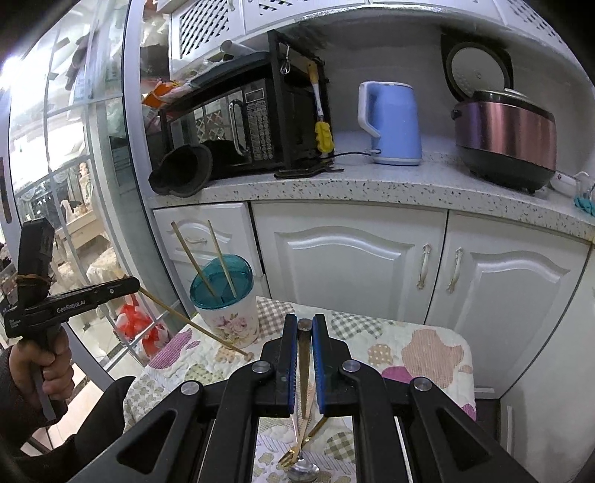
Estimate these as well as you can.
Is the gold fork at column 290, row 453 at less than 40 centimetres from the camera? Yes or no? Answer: Yes.
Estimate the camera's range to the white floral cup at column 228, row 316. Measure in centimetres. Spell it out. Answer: Thirty-five centimetres.
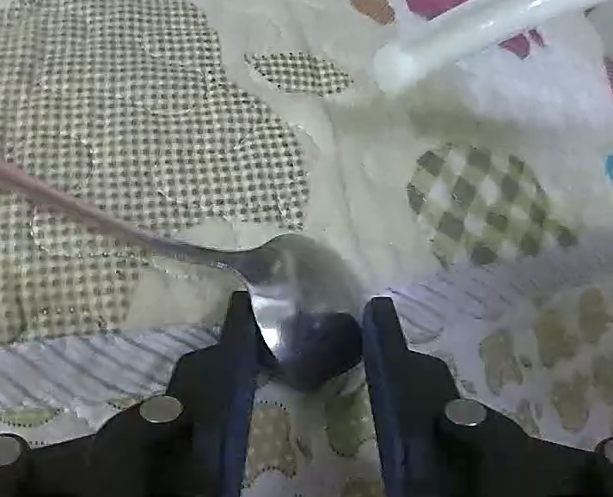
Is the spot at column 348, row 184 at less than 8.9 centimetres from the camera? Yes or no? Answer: No.
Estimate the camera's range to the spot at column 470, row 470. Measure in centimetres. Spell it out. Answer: Seven centimetres.
